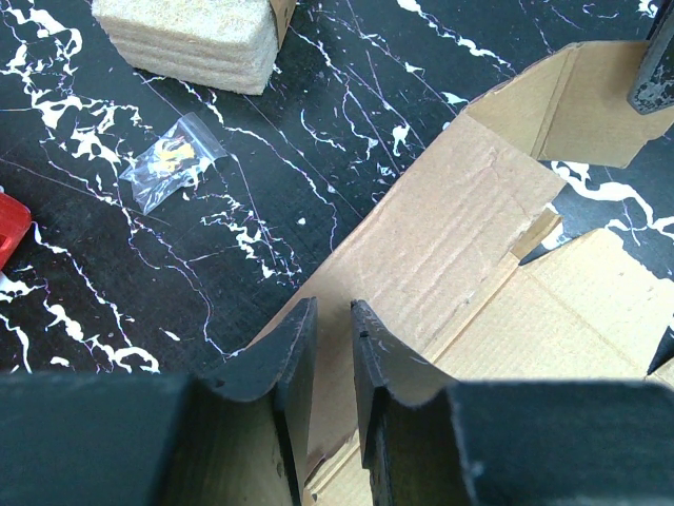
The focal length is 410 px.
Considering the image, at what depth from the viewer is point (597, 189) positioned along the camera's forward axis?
24.6cm

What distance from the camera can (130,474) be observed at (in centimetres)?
3.3

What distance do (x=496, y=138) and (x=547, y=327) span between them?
12.5 cm

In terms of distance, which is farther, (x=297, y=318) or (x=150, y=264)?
(x=150, y=264)

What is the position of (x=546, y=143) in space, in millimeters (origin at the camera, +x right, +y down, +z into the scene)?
(113, -61, 221)

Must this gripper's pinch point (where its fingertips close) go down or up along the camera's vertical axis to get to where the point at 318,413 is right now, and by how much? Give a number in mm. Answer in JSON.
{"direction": "down", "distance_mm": 38}

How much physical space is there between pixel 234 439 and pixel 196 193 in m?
0.229

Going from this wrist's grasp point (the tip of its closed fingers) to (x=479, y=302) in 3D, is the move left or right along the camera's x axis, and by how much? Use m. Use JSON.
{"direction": "right", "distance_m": 0.083}

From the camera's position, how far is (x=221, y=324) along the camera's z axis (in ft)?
0.792

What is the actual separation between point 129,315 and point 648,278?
30.1cm

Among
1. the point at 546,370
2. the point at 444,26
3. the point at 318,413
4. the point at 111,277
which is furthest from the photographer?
the point at 444,26

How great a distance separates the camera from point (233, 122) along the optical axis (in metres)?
0.265

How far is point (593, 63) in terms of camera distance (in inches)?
6.92

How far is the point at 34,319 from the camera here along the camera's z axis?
0.810 feet

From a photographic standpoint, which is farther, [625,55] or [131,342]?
[131,342]

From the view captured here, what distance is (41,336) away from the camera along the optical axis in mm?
245

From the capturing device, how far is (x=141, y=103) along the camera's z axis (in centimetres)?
27.0

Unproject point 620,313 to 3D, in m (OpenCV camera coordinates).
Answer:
(0.158, 0.032, 0.228)

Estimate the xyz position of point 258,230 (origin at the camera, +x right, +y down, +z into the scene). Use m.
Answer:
(-0.049, -0.016, 0.251)

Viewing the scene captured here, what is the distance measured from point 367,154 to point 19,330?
238mm

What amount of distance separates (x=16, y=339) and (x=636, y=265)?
14.40 inches

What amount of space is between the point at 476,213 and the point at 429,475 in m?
0.130

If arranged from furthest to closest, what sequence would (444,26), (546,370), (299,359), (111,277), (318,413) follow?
(444,26)
(111,277)
(546,370)
(318,413)
(299,359)

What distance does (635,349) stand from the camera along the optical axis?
0.738 ft

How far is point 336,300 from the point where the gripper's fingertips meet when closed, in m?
0.006

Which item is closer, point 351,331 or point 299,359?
point 299,359

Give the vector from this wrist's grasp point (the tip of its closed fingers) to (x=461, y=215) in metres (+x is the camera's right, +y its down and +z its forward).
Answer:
(0.049, -0.035, 0.007)
